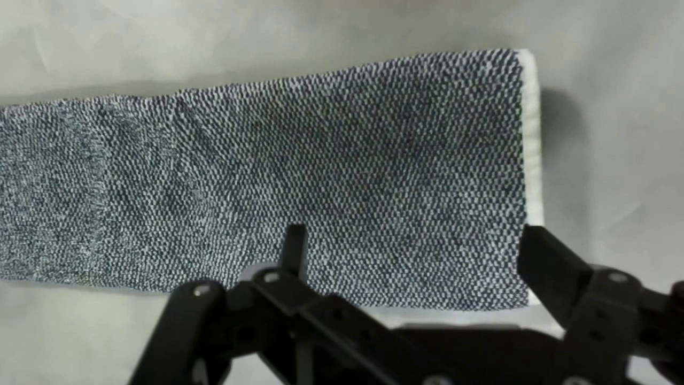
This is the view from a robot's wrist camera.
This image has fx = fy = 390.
which is nearer, the surface at (255, 303) or the surface at (150, 330)
Reply in plain English.
The surface at (255, 303) sits closer.
Okay, the surface at (408, 256) versus the surface at (287, 263): which one's closer to the camera? Reply in plain English.
The nearer one is the surface at (287, 263).
If you measured straight from the surface at (150, 330) to the surface at (408, 256) with a ruler, what would you get? Reply in plain English.
Somewhere around 22cm.
Given the surface at (72, 256) and the surface at (588, 343), return the one closer to the camera. Reply in plain English.
Closer: the surface at (588, 343)
What's the z-distance of the surface at (228, 275) from the camera? Reply in plain English.
Roughly 25cm from the viewpoint.
